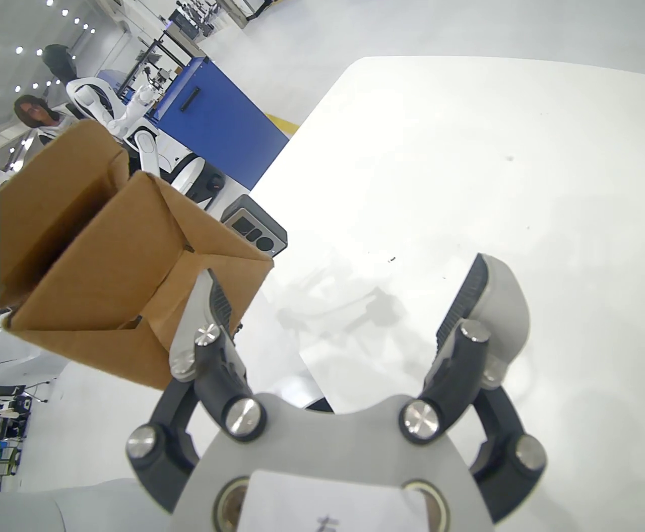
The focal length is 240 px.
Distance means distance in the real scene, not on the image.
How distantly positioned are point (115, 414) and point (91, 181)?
2.91 meters

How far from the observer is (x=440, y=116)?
0.41 metres

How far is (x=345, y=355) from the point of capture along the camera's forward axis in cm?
34.0

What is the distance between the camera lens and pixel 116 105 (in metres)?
1.78

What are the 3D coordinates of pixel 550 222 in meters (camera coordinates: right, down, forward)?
(0.248, -0.037, 0.270)

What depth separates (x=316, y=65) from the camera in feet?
7.47

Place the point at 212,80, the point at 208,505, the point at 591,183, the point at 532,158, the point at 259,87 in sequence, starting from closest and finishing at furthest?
the point at 208,505, the point at 591,183, the point at 532,158, the point at 212,80, the point at 259,87

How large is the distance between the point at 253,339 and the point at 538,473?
1418 millimetres

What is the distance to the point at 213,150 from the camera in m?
1.29

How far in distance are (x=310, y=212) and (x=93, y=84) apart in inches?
95.33

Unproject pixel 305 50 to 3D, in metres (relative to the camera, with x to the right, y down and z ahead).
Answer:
(-0.284, -2.247, 2.578)

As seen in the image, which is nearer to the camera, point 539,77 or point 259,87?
point 539,77

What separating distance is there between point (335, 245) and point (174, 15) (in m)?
6.52

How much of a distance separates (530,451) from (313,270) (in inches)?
14.97

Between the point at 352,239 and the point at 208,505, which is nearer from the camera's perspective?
the point at 208,505

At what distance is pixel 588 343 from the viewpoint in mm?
216

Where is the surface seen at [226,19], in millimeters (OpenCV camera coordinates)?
(-2102, -4690, 4504)

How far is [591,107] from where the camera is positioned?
11.23 inches

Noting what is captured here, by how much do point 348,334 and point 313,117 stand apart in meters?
0.56

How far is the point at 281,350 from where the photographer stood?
119.4cm

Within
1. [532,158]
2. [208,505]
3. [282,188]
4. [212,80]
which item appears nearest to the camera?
[208,505]

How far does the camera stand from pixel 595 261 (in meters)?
0.23

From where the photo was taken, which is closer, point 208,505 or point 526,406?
point 208,505
